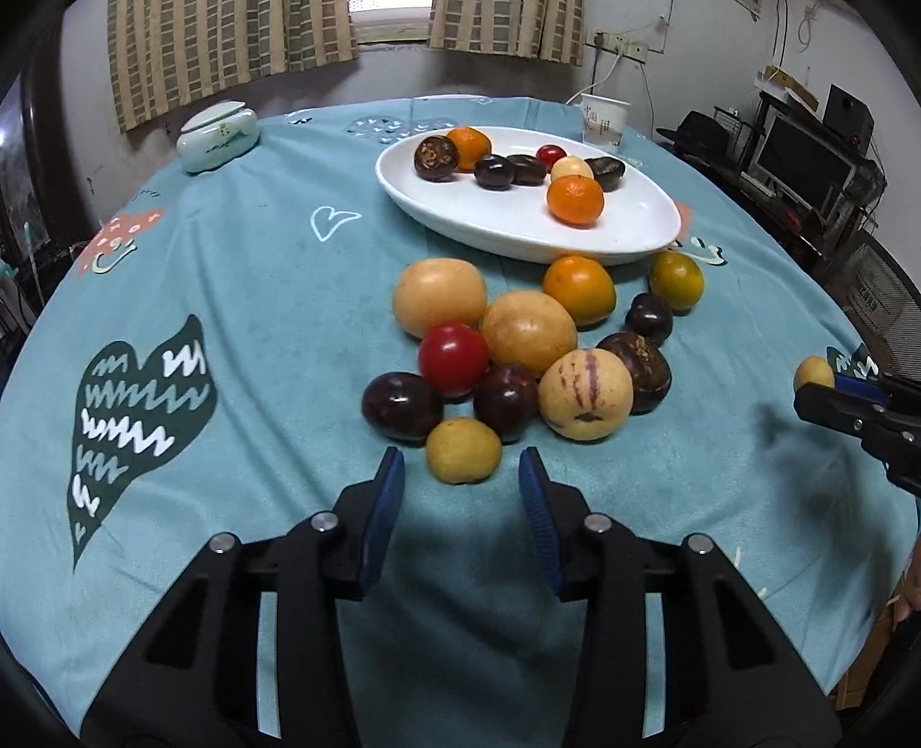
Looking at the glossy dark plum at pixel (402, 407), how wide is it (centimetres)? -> approximately 3.0 centimetres
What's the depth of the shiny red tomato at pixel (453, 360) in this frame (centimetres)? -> approximately 14.3 centimetres
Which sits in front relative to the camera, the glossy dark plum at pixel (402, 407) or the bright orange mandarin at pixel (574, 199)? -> the glossy dark plum
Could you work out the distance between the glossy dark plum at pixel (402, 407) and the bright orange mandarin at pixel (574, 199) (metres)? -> approximately 0.200 metres
